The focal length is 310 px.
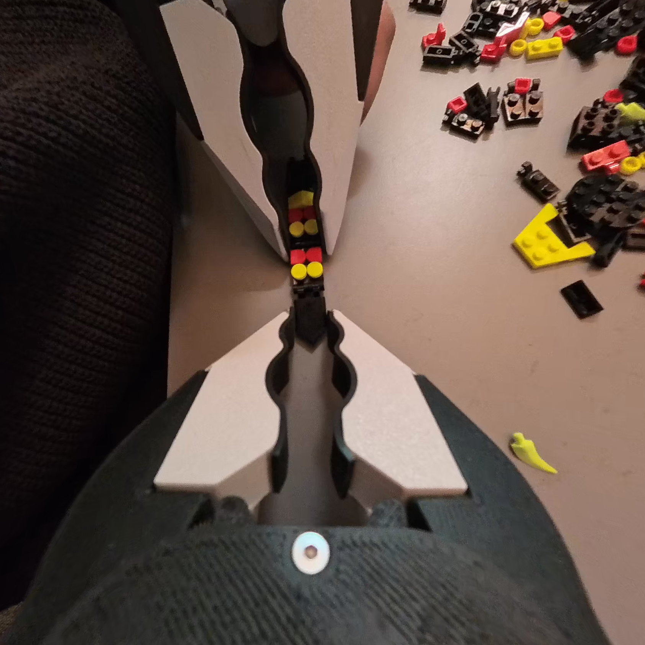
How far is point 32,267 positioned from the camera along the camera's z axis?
0.402 ft

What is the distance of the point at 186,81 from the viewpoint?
123mm

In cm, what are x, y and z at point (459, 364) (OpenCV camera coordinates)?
(6.4, 2.0, 14.5)

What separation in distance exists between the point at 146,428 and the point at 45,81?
148 mm

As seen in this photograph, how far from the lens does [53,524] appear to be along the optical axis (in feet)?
0.53

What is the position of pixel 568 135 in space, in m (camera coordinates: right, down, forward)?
(0.126, -0.095, 0.169)

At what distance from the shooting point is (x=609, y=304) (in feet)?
0.47

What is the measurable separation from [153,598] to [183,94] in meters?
0.16

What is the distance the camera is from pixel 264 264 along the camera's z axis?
17.3 centimetres

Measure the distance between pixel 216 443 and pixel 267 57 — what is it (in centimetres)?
17.8

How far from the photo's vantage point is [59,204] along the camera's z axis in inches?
5.00

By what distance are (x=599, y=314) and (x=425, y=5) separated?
0.678ft

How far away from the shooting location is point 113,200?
145mm

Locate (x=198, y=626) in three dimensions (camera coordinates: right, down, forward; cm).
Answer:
(-1.7, 4.2, 3.9)

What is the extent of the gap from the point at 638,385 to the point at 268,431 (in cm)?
15.8

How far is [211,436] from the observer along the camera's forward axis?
0.07m

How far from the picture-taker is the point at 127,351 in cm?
15.4
